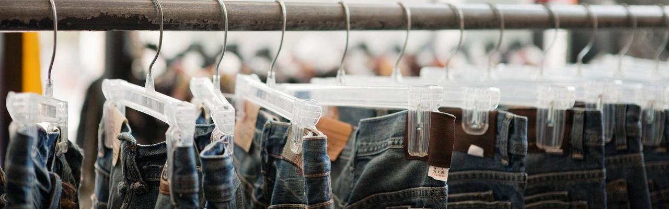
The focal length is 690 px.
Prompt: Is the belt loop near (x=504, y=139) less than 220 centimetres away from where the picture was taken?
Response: yes

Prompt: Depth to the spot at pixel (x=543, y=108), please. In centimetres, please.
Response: 96.4 centimetres

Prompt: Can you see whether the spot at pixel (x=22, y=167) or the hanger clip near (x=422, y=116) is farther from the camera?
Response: the hanger clip near (x=422, y=116)

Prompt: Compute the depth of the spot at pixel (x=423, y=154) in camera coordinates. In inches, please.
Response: 33.6 inches

